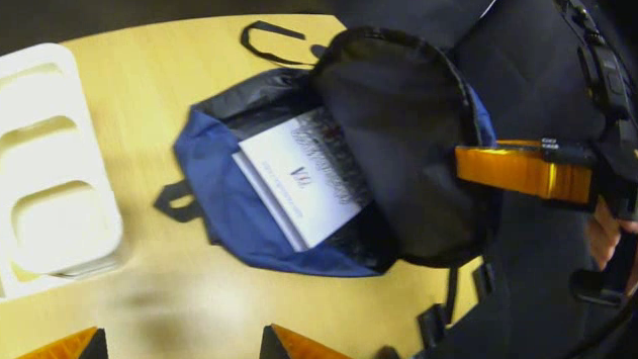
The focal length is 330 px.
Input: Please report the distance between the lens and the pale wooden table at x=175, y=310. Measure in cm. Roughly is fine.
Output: 31 centimeters.
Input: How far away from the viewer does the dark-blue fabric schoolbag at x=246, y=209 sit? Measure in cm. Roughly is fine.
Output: 38 centimeters.
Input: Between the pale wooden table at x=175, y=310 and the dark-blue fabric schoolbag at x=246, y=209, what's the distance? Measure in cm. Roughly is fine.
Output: 16 centimeters.
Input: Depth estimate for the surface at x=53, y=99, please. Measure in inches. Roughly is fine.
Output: 8 inches.
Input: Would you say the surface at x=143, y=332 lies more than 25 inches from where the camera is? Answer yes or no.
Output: No.
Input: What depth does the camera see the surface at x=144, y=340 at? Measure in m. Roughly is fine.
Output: 0.27 meters.
